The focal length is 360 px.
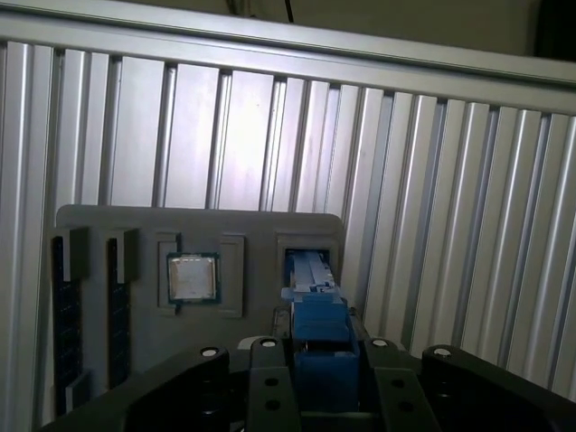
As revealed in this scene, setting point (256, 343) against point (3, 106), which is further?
point (3, 106)

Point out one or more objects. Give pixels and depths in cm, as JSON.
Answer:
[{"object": "small square silver chip", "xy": [193, 277], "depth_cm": 24.8}, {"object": "disk", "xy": [310, 268], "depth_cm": 19.7}, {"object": "tray", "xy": [243, 226], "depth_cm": 25.6}]

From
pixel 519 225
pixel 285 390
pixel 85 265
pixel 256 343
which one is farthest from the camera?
pixel 519 225

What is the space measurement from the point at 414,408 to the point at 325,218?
186 millimetres

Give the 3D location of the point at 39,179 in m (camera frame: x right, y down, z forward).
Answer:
(-0.180, -0.026, 0.256)

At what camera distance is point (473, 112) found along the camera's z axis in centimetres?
26.2

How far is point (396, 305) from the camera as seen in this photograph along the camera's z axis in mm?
272

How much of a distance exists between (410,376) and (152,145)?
0.229 m

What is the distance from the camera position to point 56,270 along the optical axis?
233mm

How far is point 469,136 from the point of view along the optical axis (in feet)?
0.863

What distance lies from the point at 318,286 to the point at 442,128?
0.556 feet

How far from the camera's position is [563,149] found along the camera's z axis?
0.268 metres

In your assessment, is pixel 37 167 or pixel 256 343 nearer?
pixel 256 343

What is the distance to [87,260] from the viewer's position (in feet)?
0.823

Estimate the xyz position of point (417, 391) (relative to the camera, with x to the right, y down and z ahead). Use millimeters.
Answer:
(32, 43, 86)

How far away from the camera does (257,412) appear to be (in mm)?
78

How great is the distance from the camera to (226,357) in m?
0.106

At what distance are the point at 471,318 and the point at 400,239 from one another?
86mm
